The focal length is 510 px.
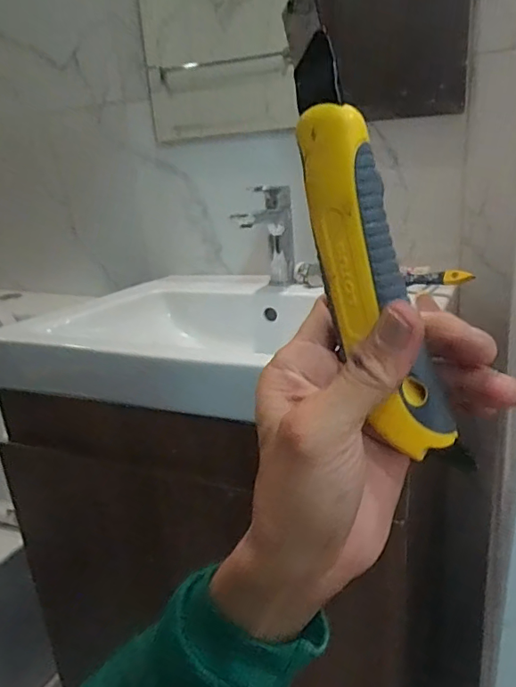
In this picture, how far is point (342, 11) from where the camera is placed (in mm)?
1807

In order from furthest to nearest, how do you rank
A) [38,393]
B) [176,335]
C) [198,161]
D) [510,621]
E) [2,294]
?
[2,294]
[198,161]
[176,335]
[38,393]
[510,621]

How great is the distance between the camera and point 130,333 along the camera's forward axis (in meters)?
0.820

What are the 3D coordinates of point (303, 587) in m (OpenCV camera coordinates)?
(0.019, 0.103, 0.211)

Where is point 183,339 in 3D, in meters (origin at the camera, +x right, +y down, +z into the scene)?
(-0.121, -0.006, 0.846)

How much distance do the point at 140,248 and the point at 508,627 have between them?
1.009 meters

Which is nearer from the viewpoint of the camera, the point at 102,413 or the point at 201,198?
the point at 102,413

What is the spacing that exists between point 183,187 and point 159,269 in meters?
0.225

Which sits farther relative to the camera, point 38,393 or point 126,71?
point 126,71

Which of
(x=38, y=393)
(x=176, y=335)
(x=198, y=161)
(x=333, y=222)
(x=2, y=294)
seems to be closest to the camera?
(x=333, y=222)

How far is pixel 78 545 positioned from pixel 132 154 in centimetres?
74.3

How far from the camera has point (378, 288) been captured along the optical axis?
0.193m

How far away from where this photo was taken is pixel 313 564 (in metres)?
0.199

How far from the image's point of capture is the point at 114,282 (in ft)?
3.951

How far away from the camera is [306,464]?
0.609ft

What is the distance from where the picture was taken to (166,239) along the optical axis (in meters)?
1.067

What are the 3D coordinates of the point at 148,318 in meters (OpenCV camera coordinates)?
(-0.175, -0.040, 0.842)

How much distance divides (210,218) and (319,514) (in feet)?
2.810

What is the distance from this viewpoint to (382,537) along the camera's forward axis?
0.221m

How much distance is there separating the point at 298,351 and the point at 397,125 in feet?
2.120

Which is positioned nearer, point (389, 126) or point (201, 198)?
point (389, 126)

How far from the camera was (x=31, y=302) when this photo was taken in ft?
3.793

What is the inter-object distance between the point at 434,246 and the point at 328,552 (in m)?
0.706
